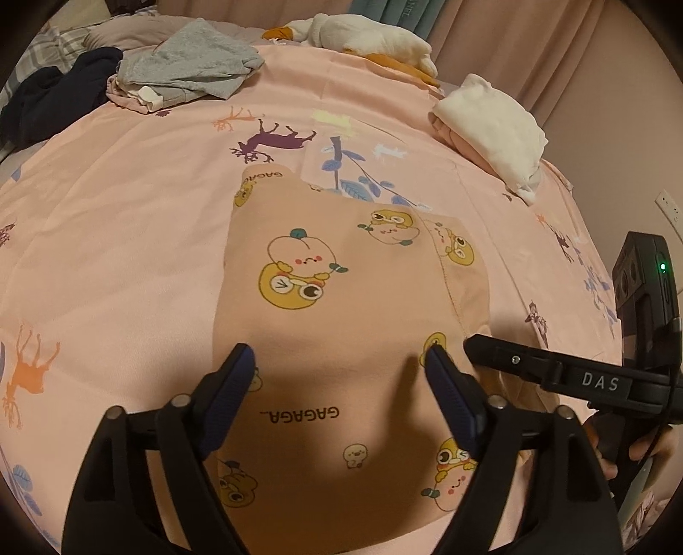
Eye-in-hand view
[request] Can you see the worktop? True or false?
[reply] False.
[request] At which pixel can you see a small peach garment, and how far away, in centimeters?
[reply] 333,308, 13 centimeters
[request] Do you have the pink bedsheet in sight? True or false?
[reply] True.
